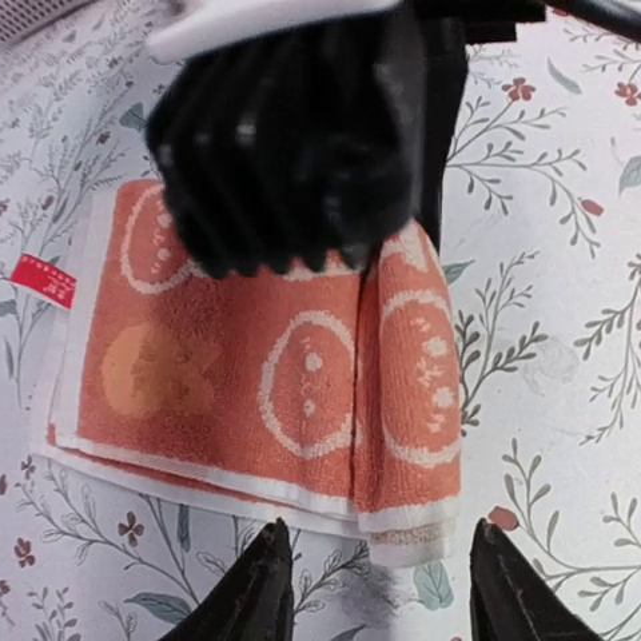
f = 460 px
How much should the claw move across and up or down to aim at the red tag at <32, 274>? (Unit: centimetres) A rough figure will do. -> That's 15 centimetres to the left and 3 centimetres up.
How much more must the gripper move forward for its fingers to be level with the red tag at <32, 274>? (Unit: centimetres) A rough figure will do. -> It's 9 centimetres.
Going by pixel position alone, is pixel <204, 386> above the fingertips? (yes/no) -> Yes.
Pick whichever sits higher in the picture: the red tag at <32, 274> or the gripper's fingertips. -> In the picture, the red tag at <32, 274> appears higher than the gripper's fingertips.
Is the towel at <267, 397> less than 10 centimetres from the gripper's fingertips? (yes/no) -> Yes
